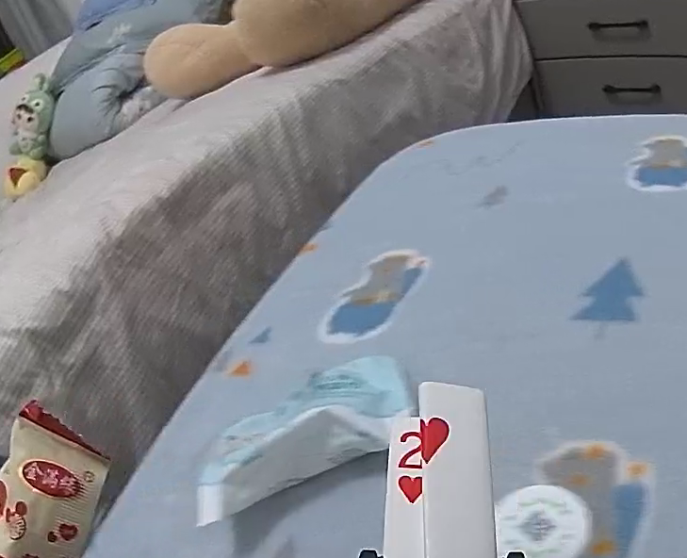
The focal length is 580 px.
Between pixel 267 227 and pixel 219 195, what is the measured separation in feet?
0.271

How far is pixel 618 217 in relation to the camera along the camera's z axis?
1.095 feet

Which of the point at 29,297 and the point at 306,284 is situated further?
the point at 29,297

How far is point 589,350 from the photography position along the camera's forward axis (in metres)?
0.256

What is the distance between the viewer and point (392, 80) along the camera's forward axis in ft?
3.005

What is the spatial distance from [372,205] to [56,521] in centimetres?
37.4

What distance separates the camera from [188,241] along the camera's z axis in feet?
2.258

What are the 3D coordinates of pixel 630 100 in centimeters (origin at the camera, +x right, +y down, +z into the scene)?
(60.2, -42.9, 113.3)

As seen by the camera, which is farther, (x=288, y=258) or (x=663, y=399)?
(x=288, y=258)

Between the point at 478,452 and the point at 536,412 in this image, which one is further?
the point at 536,412

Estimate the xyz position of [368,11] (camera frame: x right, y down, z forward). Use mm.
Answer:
(24, -473, 941)

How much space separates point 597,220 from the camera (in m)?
0.340

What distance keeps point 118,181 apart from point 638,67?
1.018 meters

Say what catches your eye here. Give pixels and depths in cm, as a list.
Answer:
- white round cap (547, 533): 18.0 cm
- pale blue tissue packet (301, 444): 24.6 cm

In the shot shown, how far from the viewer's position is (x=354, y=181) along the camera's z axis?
863mm

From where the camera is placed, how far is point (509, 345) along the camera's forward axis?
0.926 feet

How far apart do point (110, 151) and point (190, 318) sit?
65.7 cm

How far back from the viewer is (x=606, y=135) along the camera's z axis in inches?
17.01
